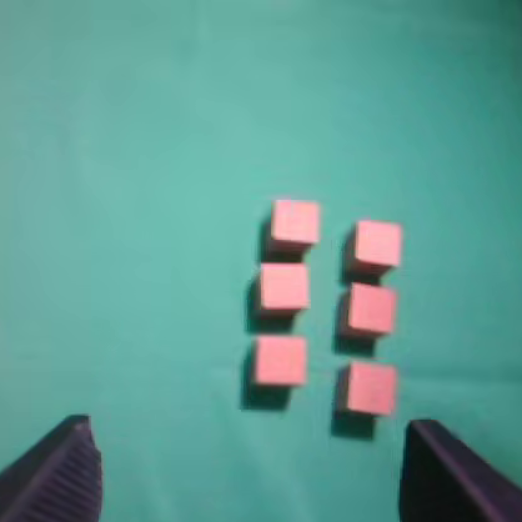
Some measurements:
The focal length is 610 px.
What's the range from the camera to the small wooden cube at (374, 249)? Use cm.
42.3 cm.

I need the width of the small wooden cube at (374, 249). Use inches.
1.5 in.

